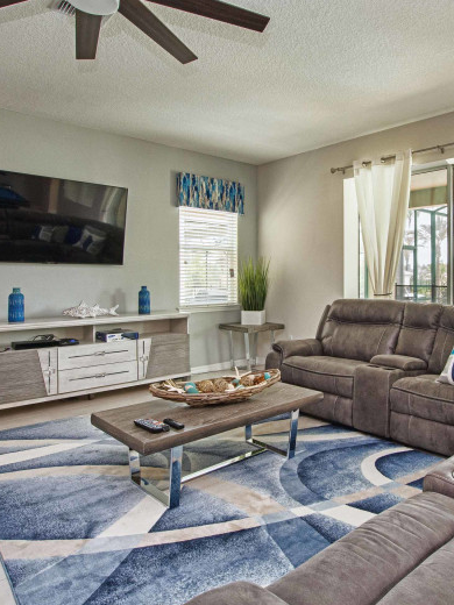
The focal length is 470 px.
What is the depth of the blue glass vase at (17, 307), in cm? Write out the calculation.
Opposite edges: (16, 287), (16, 323)
True size across the line of sight ~ 30.9 cm
Size in pixels = 323 - 287 = 36 px
Depth = focal length * true size / size in pixels = 470 * 30.9 / 36 = 403.4 cm
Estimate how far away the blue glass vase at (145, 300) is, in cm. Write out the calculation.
Opposite edges: (144, 285), (144, 314)
True size across the line of sight ~ 31.2 cm
Size in pixels = 314 - 285 = 29 px
Depth = focal length * true size / size in pixels = 470 * 31.2 / 29 = 505.7 cm
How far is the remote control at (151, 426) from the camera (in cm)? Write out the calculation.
Opposite edges: (133, 421), (169, 430)
True size across the line of sight ~ 18.0 cm
Size in pixels = sqrt((169 - 133)**2 + (430 - 421)**2) = 37 px
Depth = focal length * true size / size in pixels = 470 * 18.0 / 37 = 228.6 cm
